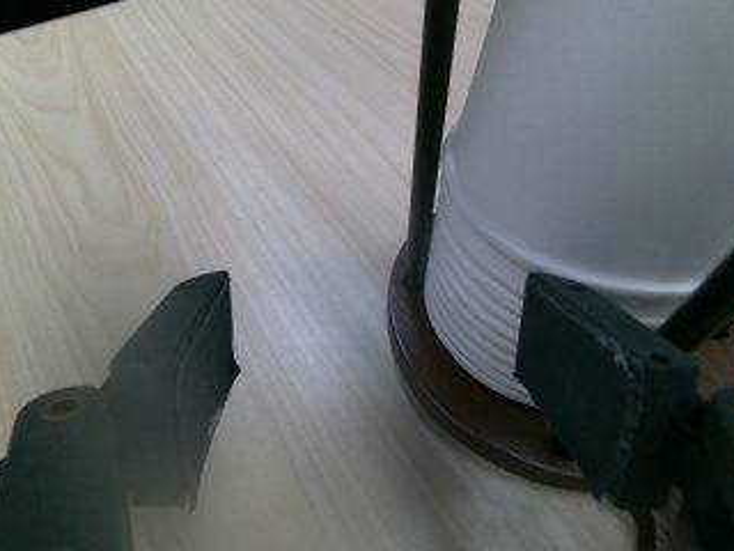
Q: Less than 300 millimetres from the camera: is that where pixel x=439, y=274 is? Reply YES or NO.
A: YES
Q: Depth comparison between pixel x=450, y=180 and pixel x=86, y=400: which is farther? Answer in a sentence.
A: Pixel x=450, y=180 sits farther back.
Q: Please compare pixel x=212, y=517 and pixel x=691, y=327 and say which is nearer to the camera. Answer in a sentence.
A: The nearer one is pixel x=691, y=327.
Q: depth from camera for pixel x=657, y=95
Tell me briefly.
A: About 82 millimetres.
